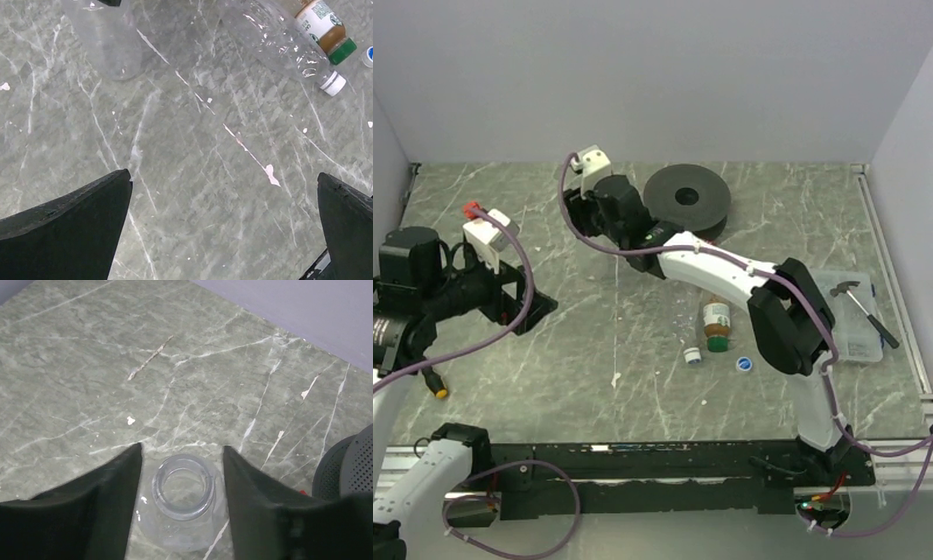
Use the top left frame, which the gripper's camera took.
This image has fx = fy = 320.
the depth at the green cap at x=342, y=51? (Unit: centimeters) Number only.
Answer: 43.8
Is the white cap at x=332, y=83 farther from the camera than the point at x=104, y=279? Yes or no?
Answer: yes
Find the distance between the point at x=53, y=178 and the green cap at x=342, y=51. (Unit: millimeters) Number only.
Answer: 421
